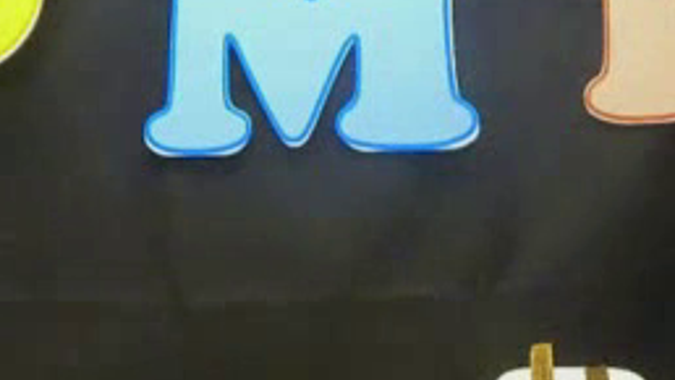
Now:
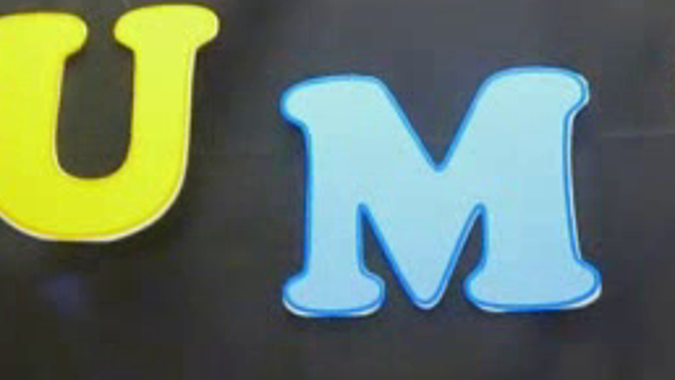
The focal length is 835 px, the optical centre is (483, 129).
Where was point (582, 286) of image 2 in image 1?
[459, 127]
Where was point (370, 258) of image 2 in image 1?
[236, 92]
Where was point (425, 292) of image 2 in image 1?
[293, 129]
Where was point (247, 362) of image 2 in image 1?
[106, 210]
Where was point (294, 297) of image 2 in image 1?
[155, 135]
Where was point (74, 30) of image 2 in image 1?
out of view
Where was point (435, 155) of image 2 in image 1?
out of view
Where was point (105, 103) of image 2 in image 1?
out of view
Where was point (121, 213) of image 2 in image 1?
out of view
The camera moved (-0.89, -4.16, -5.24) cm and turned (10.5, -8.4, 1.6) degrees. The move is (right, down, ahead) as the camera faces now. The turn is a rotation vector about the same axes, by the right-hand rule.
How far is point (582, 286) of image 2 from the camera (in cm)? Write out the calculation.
Same point in image 1: (459, 127)
Lens distortion: too large to triangulate
Estimated depth ≈ 94.7 cm
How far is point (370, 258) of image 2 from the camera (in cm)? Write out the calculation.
Same point in image 1: (236, 92)
Lens distortion: too large to triangulate
Estimated depth ≈ 94.7 cm
